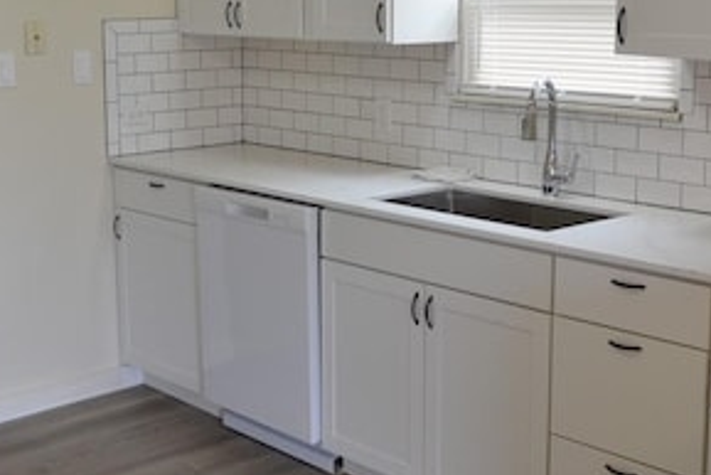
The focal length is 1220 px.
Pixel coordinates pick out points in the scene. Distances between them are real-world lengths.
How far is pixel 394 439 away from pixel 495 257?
0.72m

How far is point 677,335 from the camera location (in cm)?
284

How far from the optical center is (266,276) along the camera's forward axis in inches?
154

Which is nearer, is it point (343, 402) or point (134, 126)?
point (343, 402)

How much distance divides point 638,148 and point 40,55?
2091mm

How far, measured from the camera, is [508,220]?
382 cm

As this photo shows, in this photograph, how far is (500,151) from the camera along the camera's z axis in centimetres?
395

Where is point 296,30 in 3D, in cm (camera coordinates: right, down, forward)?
(-20, -70, 413)

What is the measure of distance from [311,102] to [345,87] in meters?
0.21

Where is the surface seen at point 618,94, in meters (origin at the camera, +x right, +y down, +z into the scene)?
(0.78, -0.42, 3.62)

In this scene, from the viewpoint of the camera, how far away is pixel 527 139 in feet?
12.3

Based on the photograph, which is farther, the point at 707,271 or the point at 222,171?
the point at 222,171

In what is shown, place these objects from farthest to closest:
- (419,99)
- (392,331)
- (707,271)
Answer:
1. (419,99)
2. (392,331)
3. (707,271)

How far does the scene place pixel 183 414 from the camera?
4.43m

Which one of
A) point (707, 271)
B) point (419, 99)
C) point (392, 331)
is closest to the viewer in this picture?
point (707, 271)

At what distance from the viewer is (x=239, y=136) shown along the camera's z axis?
16.1 feet

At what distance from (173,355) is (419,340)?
1264mm

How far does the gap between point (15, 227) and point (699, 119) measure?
2.36 m

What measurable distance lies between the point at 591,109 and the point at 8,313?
215 centimetres

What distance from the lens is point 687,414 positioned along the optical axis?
2862 mm

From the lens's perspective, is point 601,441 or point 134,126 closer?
point 601,441

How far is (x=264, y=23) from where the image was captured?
425 cm

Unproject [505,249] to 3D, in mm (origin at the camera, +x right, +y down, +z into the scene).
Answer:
(390, 31, 3189)
